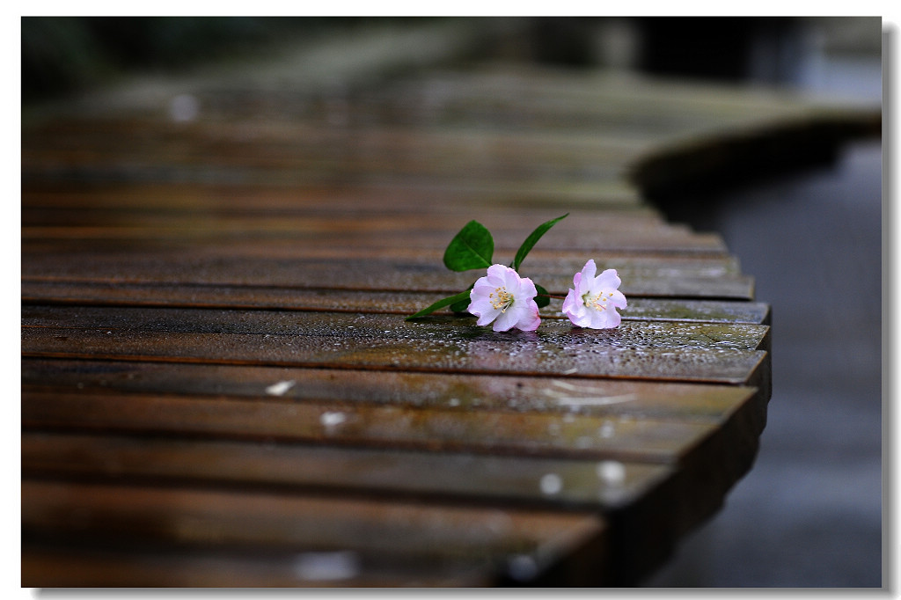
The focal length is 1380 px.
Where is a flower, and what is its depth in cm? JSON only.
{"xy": [595, 298], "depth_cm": 79.8}
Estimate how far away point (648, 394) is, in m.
0.70
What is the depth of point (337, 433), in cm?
66.9
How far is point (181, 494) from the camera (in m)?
0.63
